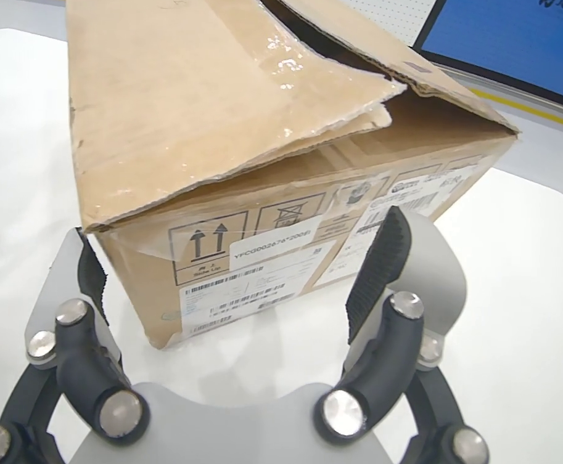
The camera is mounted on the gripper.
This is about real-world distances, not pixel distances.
point (x=264, y=140) → point (x=19, y=323) length = 25 cm
real distance point (x=16, y=177) to point (x=260, y=349) = 30 cm
sensor-to-point (x=499, y=199) distance = 41 cm
